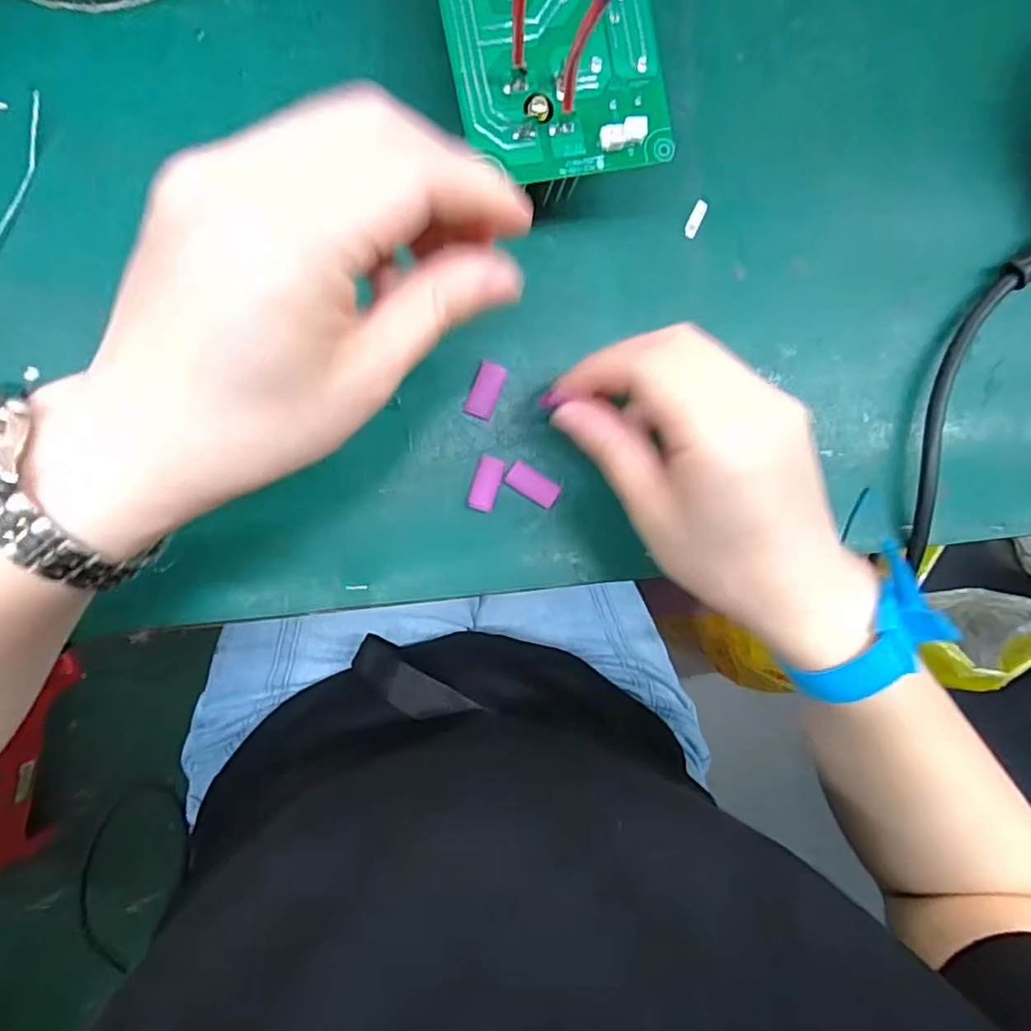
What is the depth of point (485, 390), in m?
0.28
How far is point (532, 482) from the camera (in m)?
0.29
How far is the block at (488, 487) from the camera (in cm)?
28.8
